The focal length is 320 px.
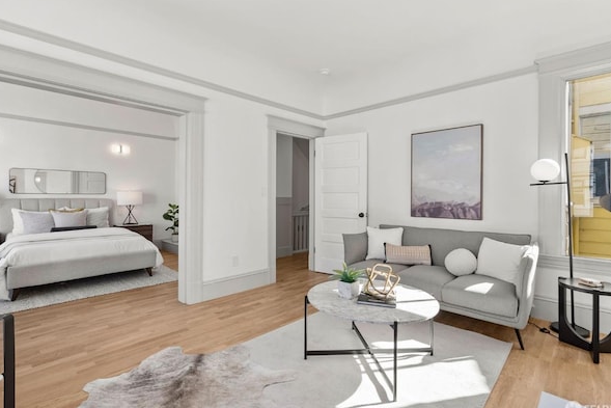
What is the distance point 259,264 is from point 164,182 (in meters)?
4.15

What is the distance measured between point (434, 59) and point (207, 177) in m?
3.15

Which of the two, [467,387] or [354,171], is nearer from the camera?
[467,387]

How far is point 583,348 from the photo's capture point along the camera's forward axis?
2.53 m

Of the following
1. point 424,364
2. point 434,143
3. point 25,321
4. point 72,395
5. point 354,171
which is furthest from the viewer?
point 354,171

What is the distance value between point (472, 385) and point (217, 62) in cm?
397

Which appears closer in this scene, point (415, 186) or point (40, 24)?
point (40, 24)

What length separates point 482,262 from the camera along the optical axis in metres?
3.10

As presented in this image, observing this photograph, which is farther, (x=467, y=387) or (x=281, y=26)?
(x=281, y=26)

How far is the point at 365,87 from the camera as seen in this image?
15.3 ft

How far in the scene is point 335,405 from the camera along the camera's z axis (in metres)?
1.87

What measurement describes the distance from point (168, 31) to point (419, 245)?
3675 mm

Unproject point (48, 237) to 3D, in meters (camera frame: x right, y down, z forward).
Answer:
(-3.64, 0.47, 4.44)

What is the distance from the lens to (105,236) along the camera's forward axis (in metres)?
4.70

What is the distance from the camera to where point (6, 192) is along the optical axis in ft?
18.0

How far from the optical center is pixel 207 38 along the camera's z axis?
3.58 m

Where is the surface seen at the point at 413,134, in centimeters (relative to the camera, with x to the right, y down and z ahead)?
(142, -92, 415)

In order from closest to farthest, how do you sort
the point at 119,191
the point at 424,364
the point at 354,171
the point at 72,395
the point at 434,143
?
1. the point at 72,395
2. the point at 424,364
3. the point at 434,143
4. the point at 354,171
5. the point at 119,191

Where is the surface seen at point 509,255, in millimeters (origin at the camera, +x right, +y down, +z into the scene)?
(1858, 469, 2896)

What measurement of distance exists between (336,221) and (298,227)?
7.19 ft

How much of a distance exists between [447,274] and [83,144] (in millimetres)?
6775

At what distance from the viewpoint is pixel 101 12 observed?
112 inches

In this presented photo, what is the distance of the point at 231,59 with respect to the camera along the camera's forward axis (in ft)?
12.8
